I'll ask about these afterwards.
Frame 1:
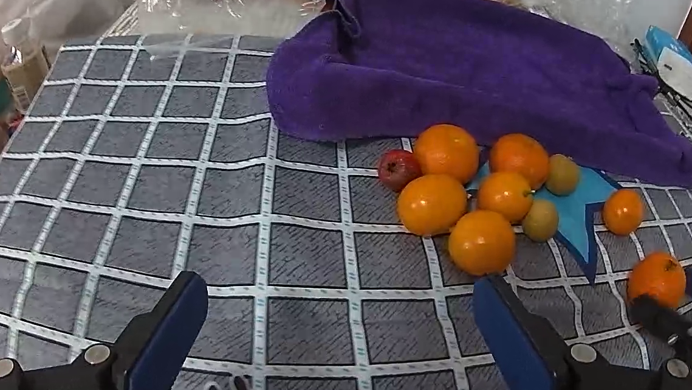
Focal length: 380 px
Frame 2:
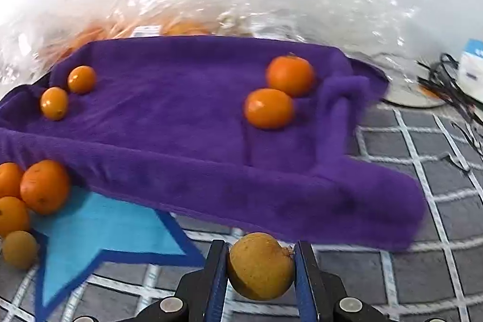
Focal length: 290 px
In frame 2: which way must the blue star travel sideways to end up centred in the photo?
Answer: right
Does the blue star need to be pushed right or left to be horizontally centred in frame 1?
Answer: left
